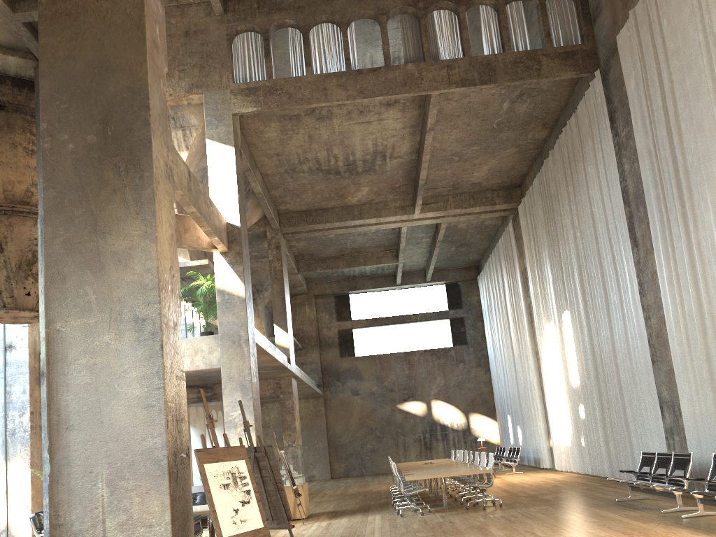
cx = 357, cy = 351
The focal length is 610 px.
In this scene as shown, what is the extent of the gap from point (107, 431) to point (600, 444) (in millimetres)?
12610

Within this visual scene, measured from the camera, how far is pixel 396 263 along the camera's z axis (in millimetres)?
25873

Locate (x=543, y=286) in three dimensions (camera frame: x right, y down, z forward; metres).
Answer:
(5.57, -1.96, 18.44)

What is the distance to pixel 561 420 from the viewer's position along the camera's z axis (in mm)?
17923

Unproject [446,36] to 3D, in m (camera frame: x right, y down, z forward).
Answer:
(1.98, -7.06, 13.79)

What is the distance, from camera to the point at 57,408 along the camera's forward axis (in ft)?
18.3

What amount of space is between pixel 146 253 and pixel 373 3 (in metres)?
10.6

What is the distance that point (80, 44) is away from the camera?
6101 millimetres

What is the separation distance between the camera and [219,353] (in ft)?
42.6

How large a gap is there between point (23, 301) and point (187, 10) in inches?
347

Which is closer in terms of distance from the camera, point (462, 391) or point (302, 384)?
point (302, 384)

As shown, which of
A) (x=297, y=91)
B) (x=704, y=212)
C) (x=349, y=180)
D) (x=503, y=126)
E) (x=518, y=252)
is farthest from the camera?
(x=518, y=252)

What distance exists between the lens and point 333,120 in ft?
49.7

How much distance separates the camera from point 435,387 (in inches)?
1144

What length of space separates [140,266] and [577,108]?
1229cm

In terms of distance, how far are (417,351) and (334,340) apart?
13.1 ft

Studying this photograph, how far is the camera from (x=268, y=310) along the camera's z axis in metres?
28.1

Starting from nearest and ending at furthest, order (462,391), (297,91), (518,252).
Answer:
(297,91) < (518,252) < (462,391)

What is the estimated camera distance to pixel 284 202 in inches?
779

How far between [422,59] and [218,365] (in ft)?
26.7

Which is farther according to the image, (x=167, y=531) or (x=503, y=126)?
(x=503, y=126)

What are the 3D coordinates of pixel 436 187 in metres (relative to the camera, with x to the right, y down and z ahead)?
(2.53, -5.29, 19.77)

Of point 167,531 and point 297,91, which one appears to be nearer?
point 167,531
